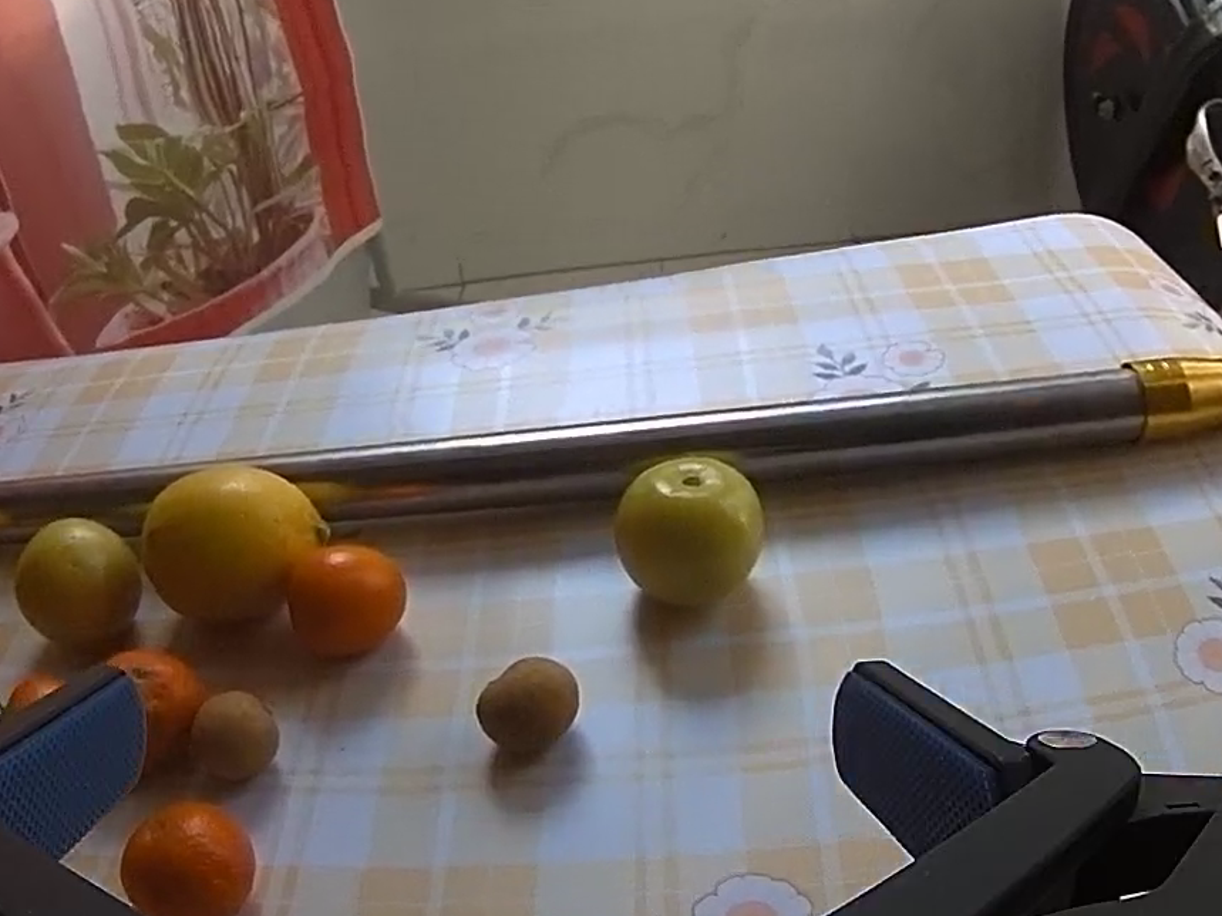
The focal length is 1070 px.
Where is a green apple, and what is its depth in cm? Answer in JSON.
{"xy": [687, 532], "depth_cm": 31.3}
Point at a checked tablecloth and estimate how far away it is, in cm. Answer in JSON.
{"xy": [965, 340], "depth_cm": 42.1}
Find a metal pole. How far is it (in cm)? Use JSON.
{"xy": [399, 460], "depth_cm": 38.0}
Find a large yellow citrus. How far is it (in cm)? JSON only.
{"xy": [232, 542], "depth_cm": 33.9}
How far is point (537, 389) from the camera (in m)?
0.453
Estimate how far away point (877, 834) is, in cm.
25.0
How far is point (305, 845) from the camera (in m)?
0.282
